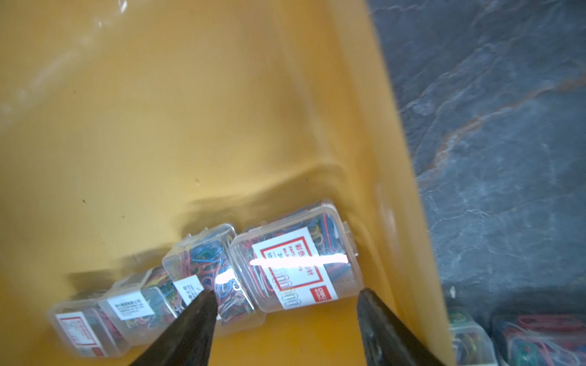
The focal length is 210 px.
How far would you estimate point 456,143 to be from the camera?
11.2cm

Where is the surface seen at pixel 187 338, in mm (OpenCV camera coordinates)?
(-34, 49, 69)

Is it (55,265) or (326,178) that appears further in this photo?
(55,265)

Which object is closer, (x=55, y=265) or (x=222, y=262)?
(x=222, y=262)

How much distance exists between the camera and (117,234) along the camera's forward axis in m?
0.17

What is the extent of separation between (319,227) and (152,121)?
124 mm

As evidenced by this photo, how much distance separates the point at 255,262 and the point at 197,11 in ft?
0.45

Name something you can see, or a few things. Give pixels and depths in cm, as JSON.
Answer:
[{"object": "storage box", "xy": [222, 126], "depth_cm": 12.8}]

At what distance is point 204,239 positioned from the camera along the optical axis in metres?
0.13

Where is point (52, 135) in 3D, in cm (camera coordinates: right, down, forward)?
(-17.5, -3.3, 15.2)

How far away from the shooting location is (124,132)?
0.14 metres

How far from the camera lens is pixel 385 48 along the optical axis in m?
0.11

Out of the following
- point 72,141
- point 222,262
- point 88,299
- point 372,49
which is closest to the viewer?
point 372,49

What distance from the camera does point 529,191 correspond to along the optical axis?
112 millimetres

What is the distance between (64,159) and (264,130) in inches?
6.31

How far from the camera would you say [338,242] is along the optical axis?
109 mm

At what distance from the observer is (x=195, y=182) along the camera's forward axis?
0.14m

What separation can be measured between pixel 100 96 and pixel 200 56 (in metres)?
0.08
